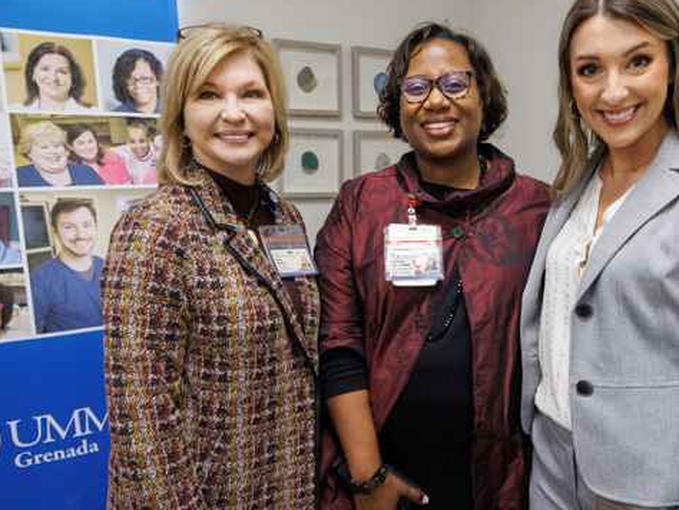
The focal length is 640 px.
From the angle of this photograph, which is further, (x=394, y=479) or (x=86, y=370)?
(x=86, y=370)

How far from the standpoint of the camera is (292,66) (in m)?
2.77

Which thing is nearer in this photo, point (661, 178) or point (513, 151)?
point (661, 178)

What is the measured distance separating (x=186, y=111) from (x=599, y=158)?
82 cm

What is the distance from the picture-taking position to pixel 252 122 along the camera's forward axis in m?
1.35

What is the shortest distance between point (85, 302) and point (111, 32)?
0.90 meters

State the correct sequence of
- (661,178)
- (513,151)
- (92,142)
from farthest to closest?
(513,151)
(92,142)
(661,178)

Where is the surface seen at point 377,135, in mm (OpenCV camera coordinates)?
(185, -544, 2999)

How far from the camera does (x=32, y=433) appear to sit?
2258mm

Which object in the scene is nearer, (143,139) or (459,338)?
(459,338)

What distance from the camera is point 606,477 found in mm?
985

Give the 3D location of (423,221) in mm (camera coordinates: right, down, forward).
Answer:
(194, -75, 1458)

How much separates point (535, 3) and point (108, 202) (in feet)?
6.15

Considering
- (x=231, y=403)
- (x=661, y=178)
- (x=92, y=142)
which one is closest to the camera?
(x=661, y=178)

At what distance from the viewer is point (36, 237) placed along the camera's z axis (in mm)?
2223

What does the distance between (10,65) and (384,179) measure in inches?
51.4

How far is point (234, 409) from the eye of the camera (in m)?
1.29

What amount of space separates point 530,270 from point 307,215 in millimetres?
1680

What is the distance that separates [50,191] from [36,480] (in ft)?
3.16

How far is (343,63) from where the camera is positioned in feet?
9.46

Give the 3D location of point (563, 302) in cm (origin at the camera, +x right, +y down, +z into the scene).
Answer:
(40, 9, 111)

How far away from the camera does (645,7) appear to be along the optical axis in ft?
3.27

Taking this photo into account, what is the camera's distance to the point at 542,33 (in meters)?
2.69
